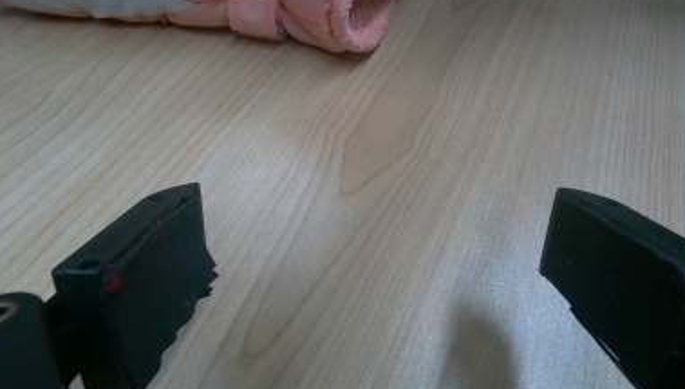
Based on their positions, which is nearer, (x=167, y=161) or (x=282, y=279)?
(x=282, y=279)

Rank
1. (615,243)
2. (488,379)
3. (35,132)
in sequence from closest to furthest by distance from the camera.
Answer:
(615,243) < (488,379) < (35,132)

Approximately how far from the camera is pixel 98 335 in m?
0.06

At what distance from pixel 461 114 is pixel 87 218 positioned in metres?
0.14

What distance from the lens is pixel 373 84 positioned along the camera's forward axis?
0.17 m

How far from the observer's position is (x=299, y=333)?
0.11 meters

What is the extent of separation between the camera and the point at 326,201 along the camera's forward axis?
0.13m

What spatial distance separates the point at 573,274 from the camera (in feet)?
0.28

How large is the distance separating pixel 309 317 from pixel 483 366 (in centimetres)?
4.8

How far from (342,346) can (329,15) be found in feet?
0.40

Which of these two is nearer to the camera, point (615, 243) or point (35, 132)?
point (615, 243)

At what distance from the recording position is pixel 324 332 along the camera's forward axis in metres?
0.11

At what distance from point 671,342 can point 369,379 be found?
64 mm

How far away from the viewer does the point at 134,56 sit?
172mm

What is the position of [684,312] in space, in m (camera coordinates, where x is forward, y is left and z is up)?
(0.059, -0.052, -0.018)

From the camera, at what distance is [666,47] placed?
0.607ft

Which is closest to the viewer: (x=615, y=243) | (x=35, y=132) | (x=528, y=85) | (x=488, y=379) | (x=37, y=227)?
(x=615, y=243)

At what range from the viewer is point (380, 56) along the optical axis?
176mm

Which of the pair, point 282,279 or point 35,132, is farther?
point 35,132

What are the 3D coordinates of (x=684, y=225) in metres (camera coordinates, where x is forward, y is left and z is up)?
(0.129, -0.112, -0.010)

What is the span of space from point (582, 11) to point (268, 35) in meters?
0.16

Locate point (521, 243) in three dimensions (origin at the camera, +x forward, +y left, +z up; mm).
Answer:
(124, -56, -15)

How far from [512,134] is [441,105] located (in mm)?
29
